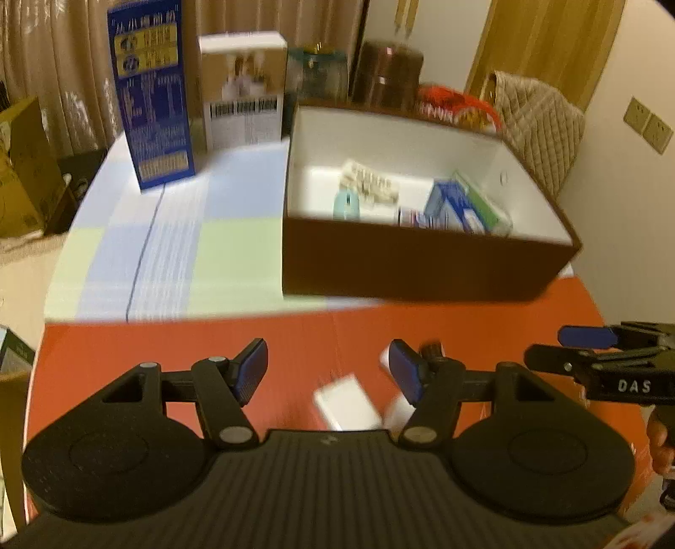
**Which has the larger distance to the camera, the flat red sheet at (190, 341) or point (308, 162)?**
point (308, 162)

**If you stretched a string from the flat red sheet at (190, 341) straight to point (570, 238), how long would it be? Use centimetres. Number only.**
44.9

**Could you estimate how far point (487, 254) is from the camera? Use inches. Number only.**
11.1

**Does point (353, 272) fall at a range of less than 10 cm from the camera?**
Nope

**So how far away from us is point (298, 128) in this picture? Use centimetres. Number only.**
42.3

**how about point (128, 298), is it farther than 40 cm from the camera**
Nope

